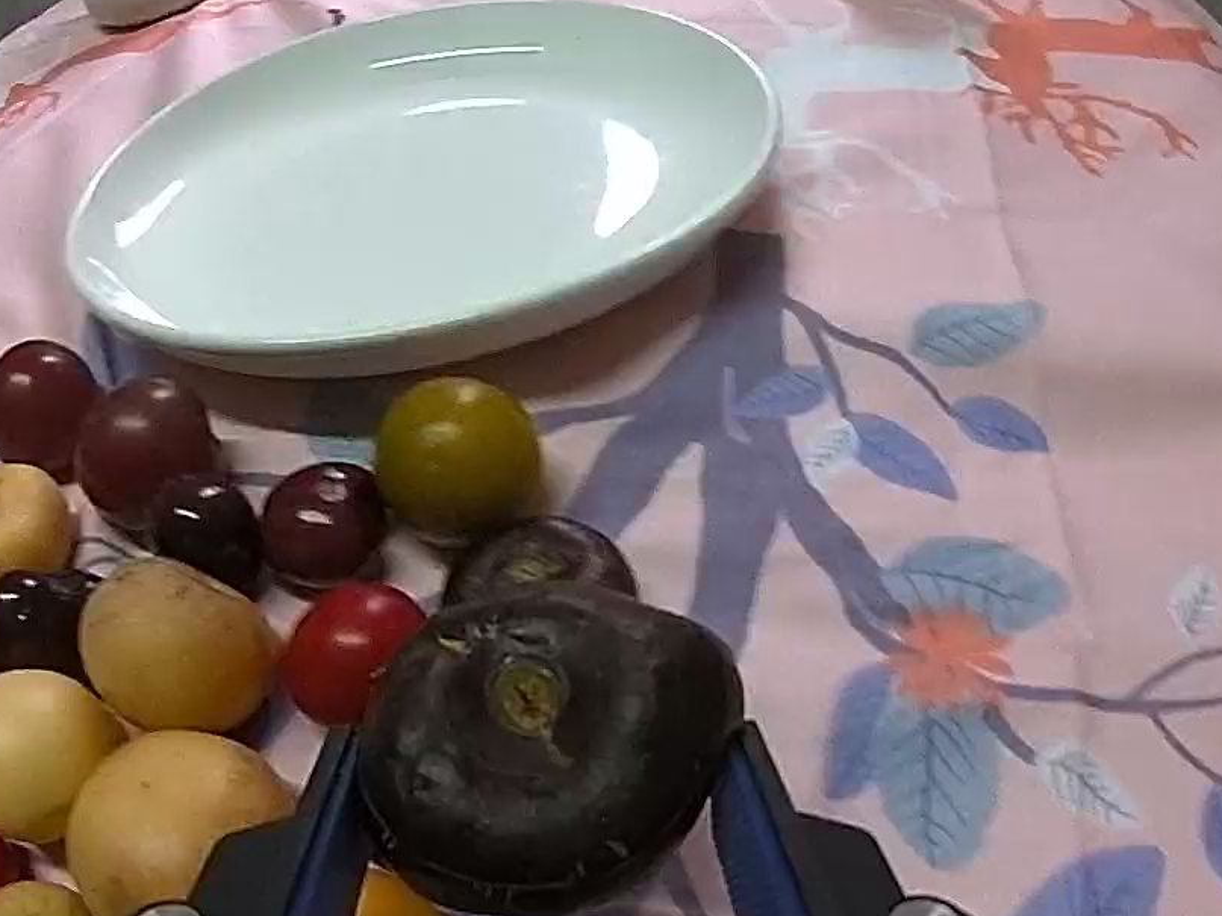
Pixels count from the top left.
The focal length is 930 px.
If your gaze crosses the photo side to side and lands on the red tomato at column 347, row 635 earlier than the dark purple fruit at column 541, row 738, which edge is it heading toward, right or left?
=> Right
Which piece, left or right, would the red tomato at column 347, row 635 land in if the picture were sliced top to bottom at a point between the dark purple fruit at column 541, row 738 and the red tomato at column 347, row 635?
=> Left
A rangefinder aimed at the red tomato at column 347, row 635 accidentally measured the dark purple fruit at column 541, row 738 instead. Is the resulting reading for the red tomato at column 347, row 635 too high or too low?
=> Too low
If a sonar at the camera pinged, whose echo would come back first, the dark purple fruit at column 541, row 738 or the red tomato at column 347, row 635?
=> The dark purple fruit
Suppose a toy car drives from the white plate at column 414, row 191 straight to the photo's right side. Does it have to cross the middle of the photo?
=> Yes
